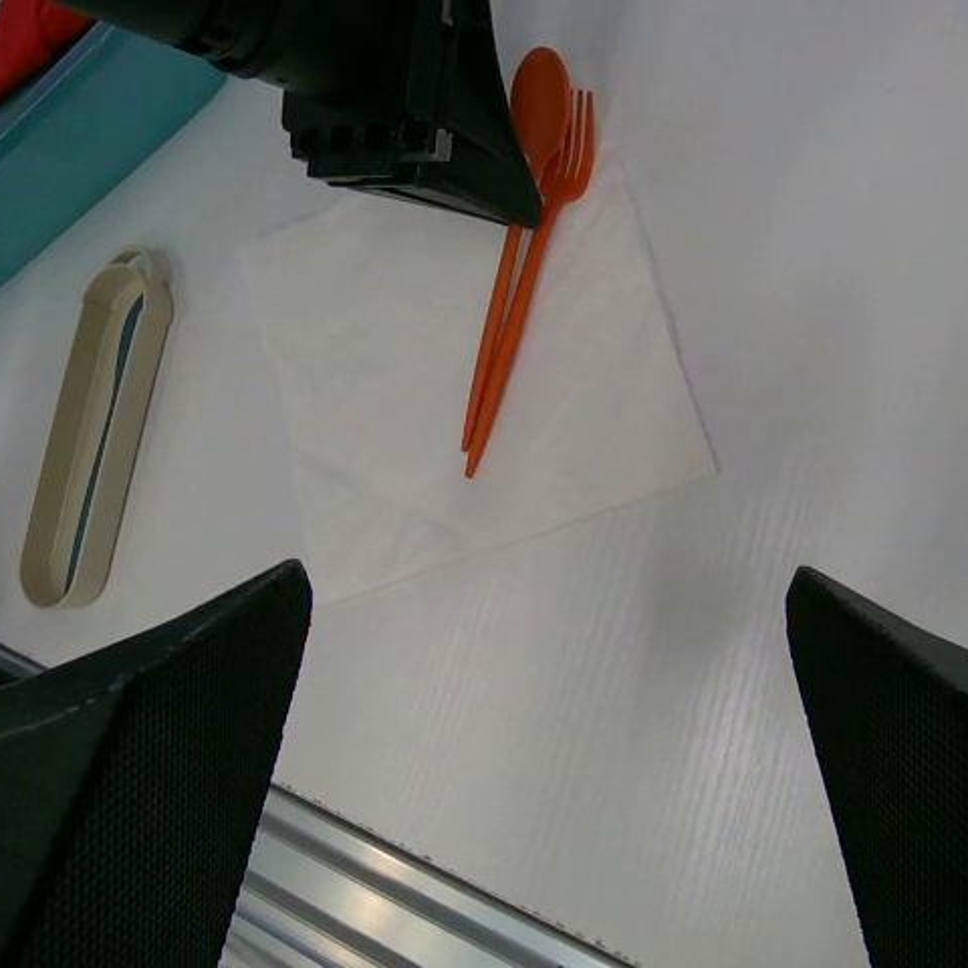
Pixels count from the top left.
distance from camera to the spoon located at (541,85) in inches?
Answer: 13.6 inches.
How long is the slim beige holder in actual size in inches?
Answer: 8.1 inches.
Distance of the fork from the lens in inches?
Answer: 13.8 inches.
